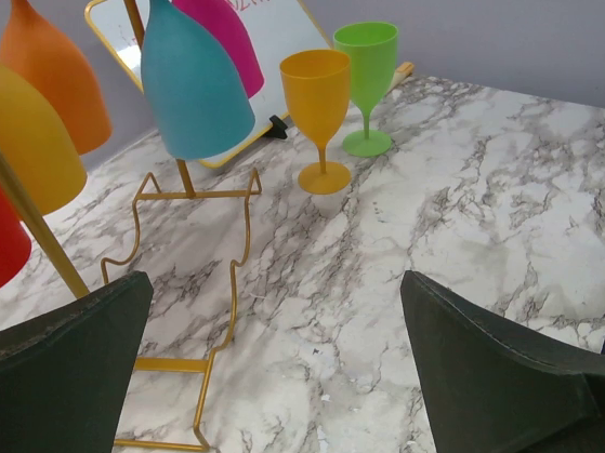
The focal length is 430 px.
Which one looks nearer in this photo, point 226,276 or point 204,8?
point 204,8

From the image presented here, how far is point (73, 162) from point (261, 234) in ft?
0.821

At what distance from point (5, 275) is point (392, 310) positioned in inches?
13.00

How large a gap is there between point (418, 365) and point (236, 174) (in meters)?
0.534

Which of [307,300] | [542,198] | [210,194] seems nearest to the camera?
[307,300]

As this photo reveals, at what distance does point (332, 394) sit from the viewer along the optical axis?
0.373 m

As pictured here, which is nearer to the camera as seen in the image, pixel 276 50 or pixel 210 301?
pixel 210 301

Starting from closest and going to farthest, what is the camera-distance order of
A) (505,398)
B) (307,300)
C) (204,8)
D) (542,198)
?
(505,398) → (204,8) → (307,300) → (542,198)

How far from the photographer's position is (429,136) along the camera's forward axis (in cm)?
65.3

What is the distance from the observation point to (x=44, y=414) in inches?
3.35

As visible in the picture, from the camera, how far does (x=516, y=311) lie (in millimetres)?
415

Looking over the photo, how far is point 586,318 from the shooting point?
402mm

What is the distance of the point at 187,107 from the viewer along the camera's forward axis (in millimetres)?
334

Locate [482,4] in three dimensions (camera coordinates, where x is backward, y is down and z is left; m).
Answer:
(-0.702, -0.367, -0.297)

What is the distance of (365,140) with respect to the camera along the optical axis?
658 millimetres

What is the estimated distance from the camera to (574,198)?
52.1 cm

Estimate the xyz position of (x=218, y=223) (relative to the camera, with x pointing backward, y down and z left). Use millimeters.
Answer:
(-557, -4, 111)

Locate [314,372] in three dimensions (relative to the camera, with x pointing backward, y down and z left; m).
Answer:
(-0.390, 0.135, -0.011)

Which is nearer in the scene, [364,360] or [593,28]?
[364,360]

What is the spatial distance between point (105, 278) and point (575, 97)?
76.4cm

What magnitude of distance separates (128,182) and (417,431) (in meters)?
0.533

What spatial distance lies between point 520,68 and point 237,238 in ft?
1.870

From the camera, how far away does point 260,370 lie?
39.7 cm
